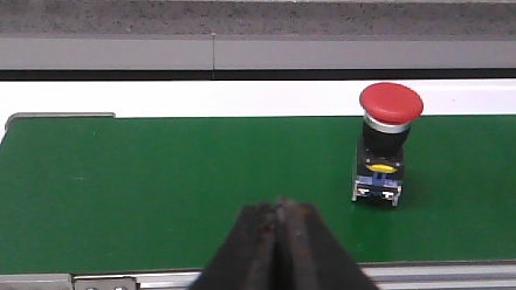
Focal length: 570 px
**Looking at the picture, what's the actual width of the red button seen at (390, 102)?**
Something like 3.8 cm.

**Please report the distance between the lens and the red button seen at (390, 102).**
Roughly 34.2 cm from the viewpoint.

